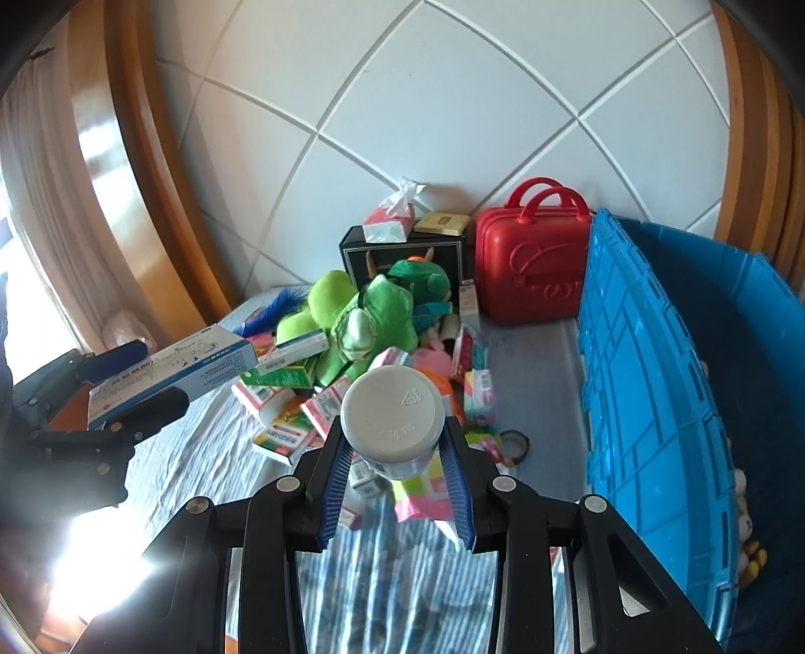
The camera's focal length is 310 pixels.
### If a hook dragged the blue plastic crate near (650, 382) horizontally until it lined up with the picture's centre, would it move right or left?
left

### Scanning the photo from its left edge to its right, does the centre come after or before the red mini suitcase near (529, 261)?
before

### To get the red mini suitcase near (529, 261) out of the picture by the shortest sideways route, do I slide it left or right?
right

